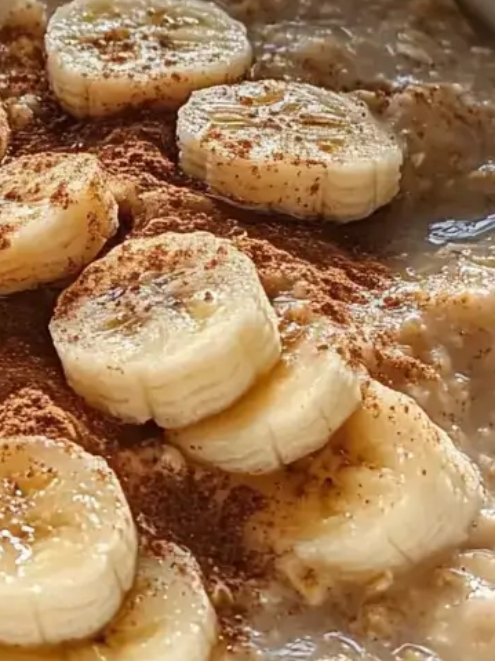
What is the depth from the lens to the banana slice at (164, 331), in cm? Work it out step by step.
Edge pixels: (49, 331), (279, 331)
Actual size across the view ~ 2.8 cm
Size in pixels = 279 - 49 = 230 px
Focal length ~ 2330 px
Distance from the camera = focal length * actual size / size in pixels = 2330 * 2.8 / 230 = 28.4 cm
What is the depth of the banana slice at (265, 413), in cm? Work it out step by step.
Edge pixels: (196, 462), (343, 353)
Actual size across the view ~ 2.1 cm
Size in pixels = sqrt((343 - 196)**2 + (462 - 353)**2) = 183 px
Distance from the camera = focal length * actual size / size in pixels = 2330 * 2.1 / 183 = 26.7 cm
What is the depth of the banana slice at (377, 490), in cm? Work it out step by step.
Edge pixels: (444, 431), (292, 587)
Actual size across the view ~ 2.5 cm
Size in pixels = sqrt((444 - 292)**2 + (587 - 431)**2) = 218 px
Distance from the camera = focal length * actual size / size in pixels = 2330 * 2.5 / 218 = 26.7 cm
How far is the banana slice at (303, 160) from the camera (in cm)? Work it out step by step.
Edge pixels: (176, 124), (400, 173)
Actual size across the view ~ 3.1 cm
Size in pixels = sqrt((400 - 176)**2 + (173 - 124)**2) = 229 px
Distance from the camera = focal length * actual size / size in pixels = 2330 * 3.1 / 229 = 31.5 cm
